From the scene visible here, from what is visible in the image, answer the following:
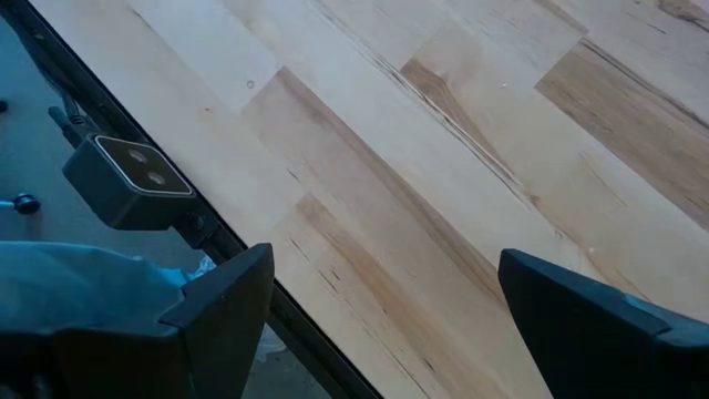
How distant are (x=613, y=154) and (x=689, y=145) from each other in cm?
3.7

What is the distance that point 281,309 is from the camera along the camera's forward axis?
0.21 m

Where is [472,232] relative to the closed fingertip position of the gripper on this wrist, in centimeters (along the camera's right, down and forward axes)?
(5.2, 0.0, 9.2)

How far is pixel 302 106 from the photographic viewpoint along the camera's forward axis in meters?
0.22

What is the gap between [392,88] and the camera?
215 mm

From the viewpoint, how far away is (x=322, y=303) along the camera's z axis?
8.30 inches

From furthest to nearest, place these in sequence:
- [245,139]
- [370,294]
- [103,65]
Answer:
[103,65], [245,139], [370,294]

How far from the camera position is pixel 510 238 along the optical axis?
0.20 meters

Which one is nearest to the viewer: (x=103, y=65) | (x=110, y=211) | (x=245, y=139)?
(x=110, y=211)

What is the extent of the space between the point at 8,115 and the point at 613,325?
1895 mm

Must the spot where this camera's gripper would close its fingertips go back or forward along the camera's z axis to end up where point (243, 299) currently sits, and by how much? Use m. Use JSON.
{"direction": "back", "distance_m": 0.026}

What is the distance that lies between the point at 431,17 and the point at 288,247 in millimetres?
163

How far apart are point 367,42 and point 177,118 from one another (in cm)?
13.2

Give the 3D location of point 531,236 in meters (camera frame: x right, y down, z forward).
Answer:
(0.093, 0.021, 0.196)

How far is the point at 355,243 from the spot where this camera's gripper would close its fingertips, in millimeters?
103

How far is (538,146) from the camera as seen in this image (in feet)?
0.65

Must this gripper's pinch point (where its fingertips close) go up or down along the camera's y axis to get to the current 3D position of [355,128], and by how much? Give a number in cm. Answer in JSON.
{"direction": "up", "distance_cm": 6.1}

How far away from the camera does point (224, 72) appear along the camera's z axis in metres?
0.23

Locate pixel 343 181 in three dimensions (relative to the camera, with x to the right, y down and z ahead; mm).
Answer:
(-10, -11, 215)

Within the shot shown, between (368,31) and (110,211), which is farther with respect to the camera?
(368,31)

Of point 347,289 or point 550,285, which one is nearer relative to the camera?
point 550,285

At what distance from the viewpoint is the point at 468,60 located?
21.0 centimetres

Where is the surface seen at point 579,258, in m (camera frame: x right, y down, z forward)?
(0.117, 0.032, 0.191)

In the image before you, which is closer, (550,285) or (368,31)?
(550,285)

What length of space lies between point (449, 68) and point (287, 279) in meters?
0.16

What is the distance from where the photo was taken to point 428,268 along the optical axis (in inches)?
8.00

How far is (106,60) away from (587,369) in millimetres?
313
